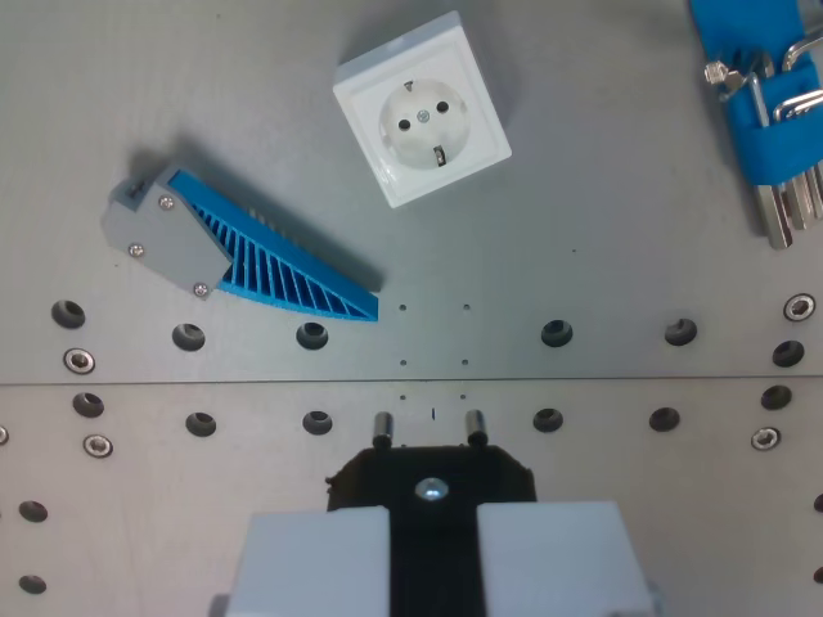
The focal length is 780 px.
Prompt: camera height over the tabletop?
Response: 390 mm

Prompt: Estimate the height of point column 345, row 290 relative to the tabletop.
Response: 24 mm

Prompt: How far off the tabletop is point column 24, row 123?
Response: 0 mm

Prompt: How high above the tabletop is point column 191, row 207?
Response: 36 mm

